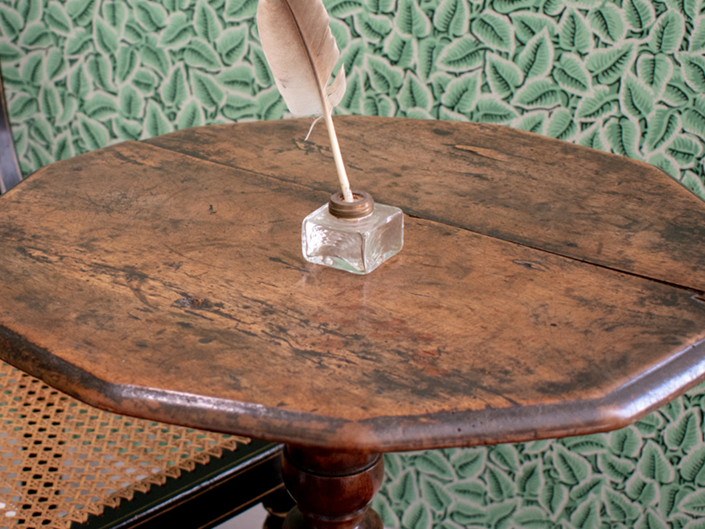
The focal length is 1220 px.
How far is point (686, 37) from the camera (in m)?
1.11
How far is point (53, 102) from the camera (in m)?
1.45
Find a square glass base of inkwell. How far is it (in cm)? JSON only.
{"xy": [352, 234], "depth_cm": 79.0}
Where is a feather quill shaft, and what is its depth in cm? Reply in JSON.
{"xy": [302, 53], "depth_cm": 82.0}
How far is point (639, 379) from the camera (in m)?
0.68
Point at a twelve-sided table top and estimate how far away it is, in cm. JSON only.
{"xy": [383, 343], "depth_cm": 72.0}
